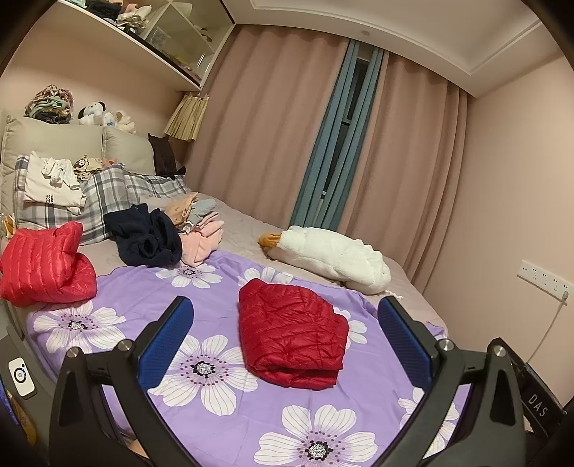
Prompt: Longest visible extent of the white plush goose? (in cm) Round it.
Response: It's about 56 cm long.

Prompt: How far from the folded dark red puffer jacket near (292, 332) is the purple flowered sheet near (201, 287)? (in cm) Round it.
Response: Best guess: 36 cm.

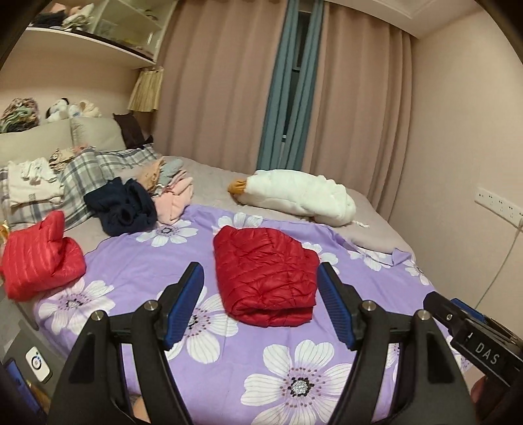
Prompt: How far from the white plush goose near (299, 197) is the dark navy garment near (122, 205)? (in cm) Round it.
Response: Best guess: 72 cm.

